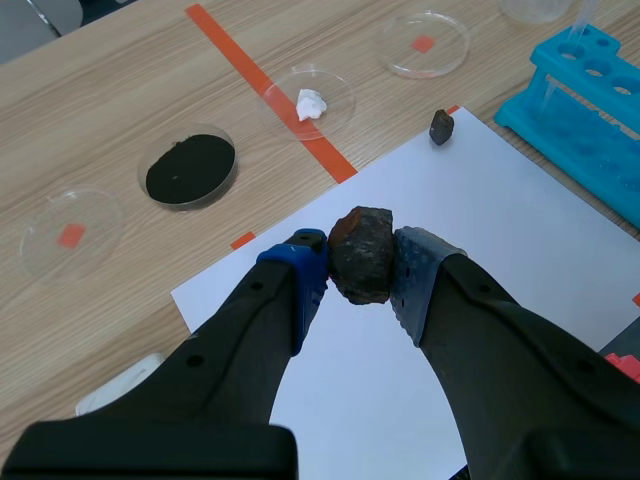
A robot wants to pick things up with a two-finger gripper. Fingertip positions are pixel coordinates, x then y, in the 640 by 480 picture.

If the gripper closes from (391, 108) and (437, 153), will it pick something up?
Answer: No

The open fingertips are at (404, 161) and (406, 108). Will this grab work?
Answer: No

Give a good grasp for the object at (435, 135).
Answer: [[416, 130], [464, 137]]

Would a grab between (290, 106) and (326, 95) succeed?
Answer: Yes

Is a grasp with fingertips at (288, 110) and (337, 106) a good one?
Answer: Yes

